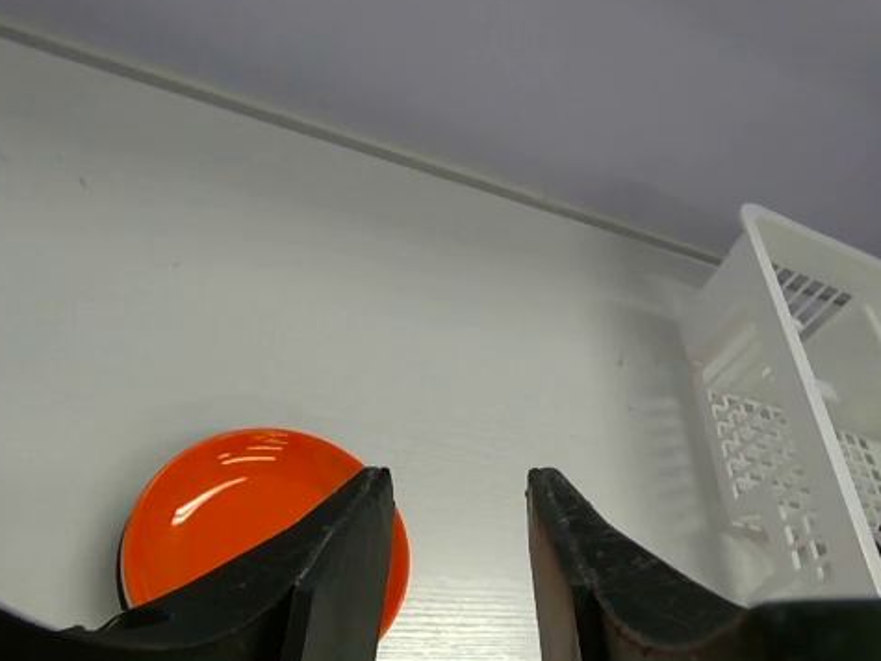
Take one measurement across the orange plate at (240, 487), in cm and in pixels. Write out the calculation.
Real size ≈ 12.8 cm
Edge pixels: (121, 553), (325, 440)
Size in the image = √((325 - 121)² + (553 - 440)²) = 233 px
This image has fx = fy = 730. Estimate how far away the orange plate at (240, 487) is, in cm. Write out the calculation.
Distance = focal length × real size / size in the image = 730 × 12.8 / 233 = 40.1 cm
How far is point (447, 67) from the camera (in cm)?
67.5
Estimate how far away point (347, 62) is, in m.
0.659
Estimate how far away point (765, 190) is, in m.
0.836
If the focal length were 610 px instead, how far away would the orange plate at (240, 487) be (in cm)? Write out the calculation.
Distance = focal length × real size / size in the image = 610 × 12.8 / 233 = 33.5 cm
